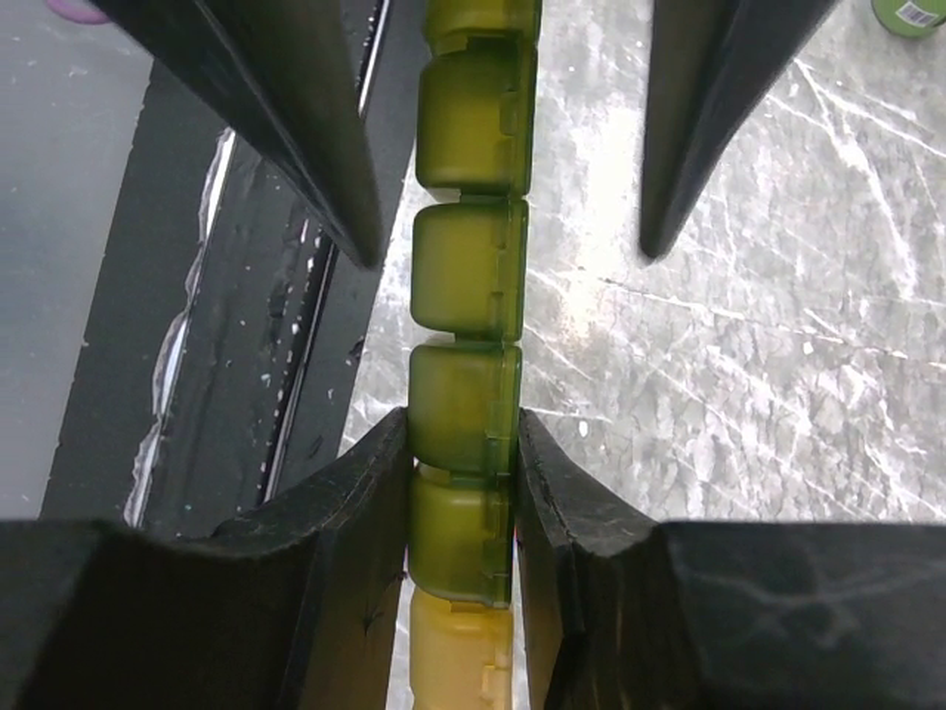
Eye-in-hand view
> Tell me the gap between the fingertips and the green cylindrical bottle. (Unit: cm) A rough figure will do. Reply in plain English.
Straight-line range from the fingertips to the green cylindrical bottle: 39 centimeters.
